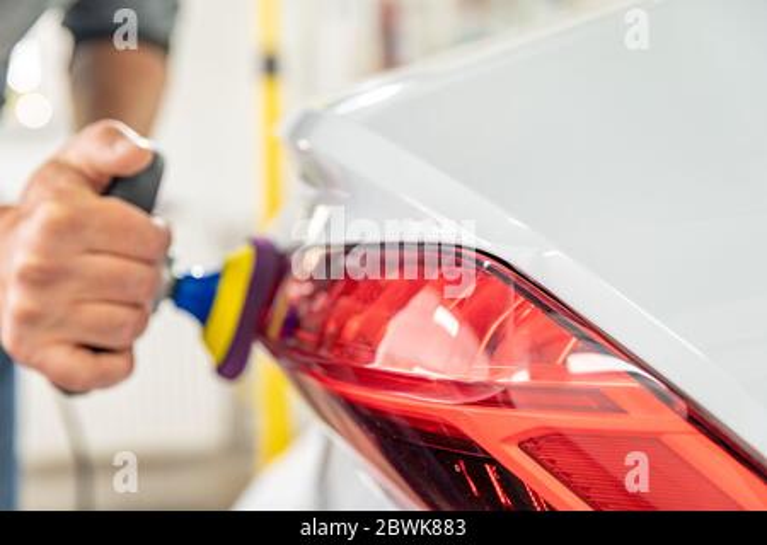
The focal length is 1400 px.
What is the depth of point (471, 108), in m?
0.545
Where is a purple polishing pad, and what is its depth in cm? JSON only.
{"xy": [253, 307], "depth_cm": 63.6}
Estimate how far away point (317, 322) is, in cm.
59.1
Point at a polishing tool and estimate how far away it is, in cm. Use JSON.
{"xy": [215, 290], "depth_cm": 64.2}
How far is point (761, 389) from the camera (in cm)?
48.6
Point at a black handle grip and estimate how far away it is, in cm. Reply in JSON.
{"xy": [135, 196], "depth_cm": 60.9}
